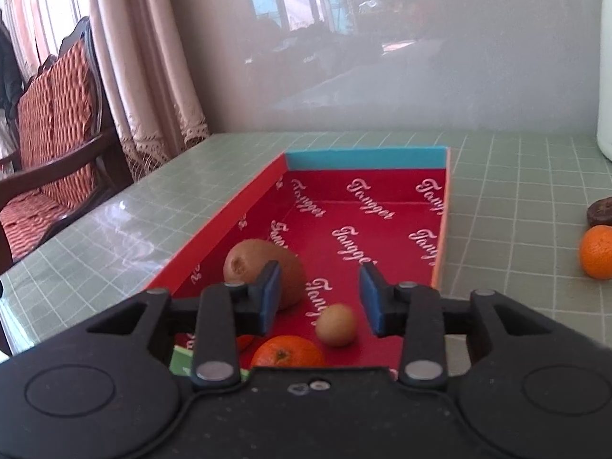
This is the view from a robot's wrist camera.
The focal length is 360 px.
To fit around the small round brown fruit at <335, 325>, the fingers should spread 24 millimetres.
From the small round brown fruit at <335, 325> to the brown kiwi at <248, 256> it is 67 millimetres.
